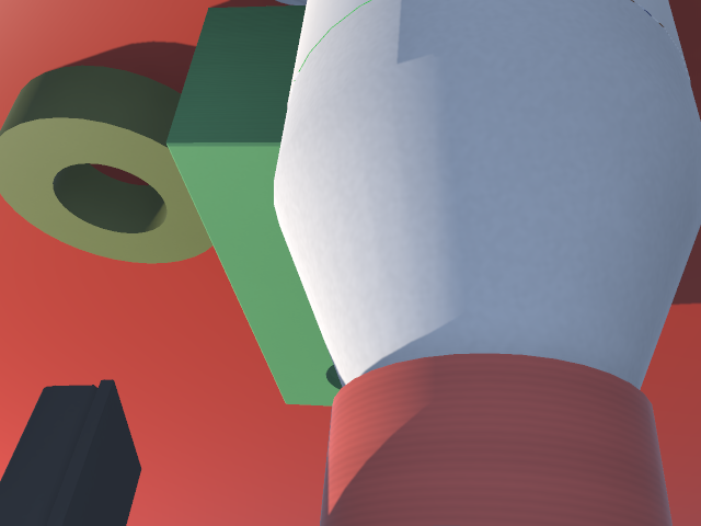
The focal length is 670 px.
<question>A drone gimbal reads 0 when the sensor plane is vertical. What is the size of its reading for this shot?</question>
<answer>33 deg</answer>
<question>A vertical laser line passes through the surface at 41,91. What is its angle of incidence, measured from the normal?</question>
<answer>90 deg</answer>
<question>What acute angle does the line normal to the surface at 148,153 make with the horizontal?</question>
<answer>90 deg</answer>
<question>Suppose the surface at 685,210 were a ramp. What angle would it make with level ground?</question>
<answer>65 deg</answer>
